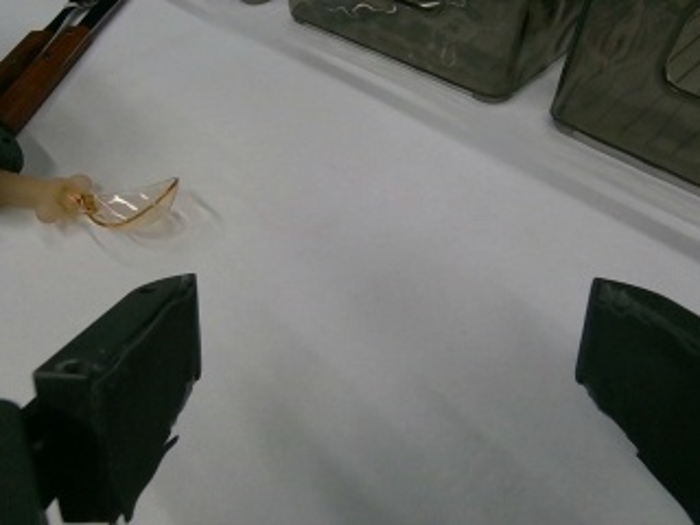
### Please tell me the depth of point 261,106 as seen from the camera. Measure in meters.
0.229 meters.

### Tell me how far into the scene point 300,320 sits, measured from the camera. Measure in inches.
6.0 inches.

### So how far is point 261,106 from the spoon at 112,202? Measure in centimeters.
8.3 centimeters.

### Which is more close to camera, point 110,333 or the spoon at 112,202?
Point 110,333.

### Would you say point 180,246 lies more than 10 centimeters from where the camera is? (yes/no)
Yes.

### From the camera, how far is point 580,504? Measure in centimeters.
11.4 centimeters.

